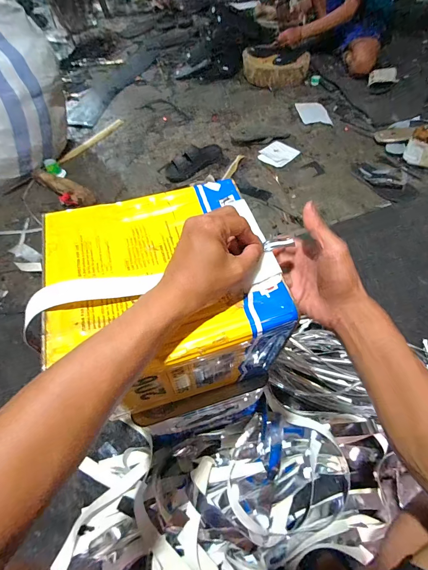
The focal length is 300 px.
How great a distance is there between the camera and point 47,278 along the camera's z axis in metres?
0.323

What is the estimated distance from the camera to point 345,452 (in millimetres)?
648

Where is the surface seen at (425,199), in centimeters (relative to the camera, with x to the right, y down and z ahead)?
(70.9, -28.7, 99.1)

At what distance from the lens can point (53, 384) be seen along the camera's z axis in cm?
21.8

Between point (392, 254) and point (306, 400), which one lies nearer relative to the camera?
point (306, 400)

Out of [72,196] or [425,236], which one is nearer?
[425,236]

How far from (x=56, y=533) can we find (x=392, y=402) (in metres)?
0.679

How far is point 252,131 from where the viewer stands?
132.1cm

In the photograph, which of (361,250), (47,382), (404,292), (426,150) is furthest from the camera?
(426,150)

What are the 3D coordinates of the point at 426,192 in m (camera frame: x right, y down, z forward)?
(0.723, -0.315, 1.005)

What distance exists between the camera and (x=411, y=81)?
1430 mm

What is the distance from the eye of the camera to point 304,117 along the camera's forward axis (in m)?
1.336

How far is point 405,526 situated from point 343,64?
1862 millimetres

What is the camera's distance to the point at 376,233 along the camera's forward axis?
3.058 ft

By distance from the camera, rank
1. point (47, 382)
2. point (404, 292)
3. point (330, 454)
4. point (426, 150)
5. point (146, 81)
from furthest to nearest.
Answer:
point (146, 81), point (426, 150), point (404, 292), point (330, 454), point (47, 382)

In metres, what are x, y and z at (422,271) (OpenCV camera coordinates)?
(0.589, -0.037, 0.835)

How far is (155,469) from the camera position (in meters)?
0.612

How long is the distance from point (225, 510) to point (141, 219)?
57.2cm

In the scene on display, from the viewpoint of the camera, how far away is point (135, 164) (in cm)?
126.2

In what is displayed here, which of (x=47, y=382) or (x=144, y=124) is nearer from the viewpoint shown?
(x=47, y=382)

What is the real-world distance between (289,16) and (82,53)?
128.3 cm

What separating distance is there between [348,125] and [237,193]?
1.193 metres

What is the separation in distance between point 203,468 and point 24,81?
1.262 meters
